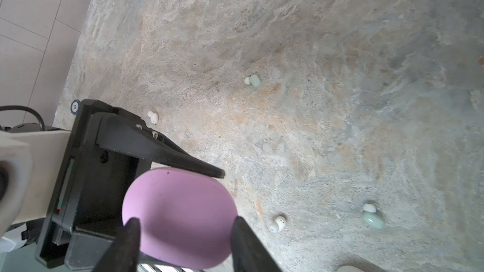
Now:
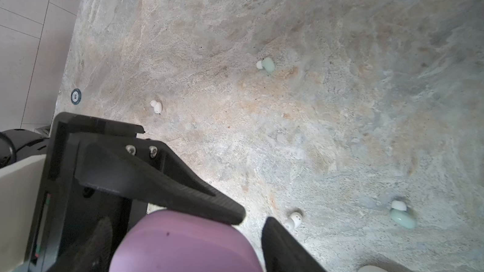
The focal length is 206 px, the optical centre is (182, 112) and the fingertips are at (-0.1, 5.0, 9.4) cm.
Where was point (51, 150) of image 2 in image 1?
[76, 127]
